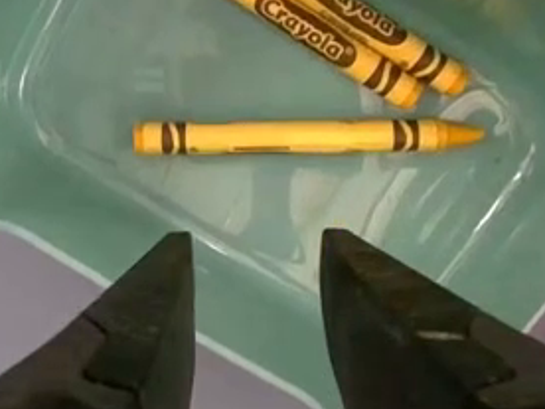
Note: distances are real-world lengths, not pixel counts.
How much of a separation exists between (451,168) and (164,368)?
13.3cm

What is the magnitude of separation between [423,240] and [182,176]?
0.230 feet

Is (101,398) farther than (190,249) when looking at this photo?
No

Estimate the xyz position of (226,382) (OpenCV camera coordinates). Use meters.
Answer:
(-0.015, 0.055, 0.203)

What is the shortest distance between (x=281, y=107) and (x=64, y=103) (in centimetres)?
6.1

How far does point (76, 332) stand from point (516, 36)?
122 mm

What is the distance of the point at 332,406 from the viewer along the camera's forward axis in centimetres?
16.3

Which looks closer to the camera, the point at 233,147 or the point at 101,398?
the point at 101,398

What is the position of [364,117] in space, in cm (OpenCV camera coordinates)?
(2.4, -2.4, 17.8)

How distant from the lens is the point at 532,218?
7.10 inches

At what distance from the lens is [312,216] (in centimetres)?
18.6

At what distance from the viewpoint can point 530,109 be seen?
0.18 m

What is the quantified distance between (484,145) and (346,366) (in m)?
0.10

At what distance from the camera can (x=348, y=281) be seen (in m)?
0.09

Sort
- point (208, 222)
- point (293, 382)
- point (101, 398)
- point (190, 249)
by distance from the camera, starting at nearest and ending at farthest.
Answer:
point (101, 398)
point (190, 249)
point (293, 382)
point (208, 222)

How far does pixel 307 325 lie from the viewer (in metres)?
0.19

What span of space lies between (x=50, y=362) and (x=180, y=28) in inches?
4.93

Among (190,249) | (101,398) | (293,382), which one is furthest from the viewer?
(293,382)

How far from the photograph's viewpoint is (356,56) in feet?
0.55

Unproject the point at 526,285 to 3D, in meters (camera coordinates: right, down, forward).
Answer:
(0.061, 0.019, 0.167)

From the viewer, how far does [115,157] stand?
0.18 m

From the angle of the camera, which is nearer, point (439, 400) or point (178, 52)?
point (439, 400)

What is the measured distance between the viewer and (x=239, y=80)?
17.4 cm
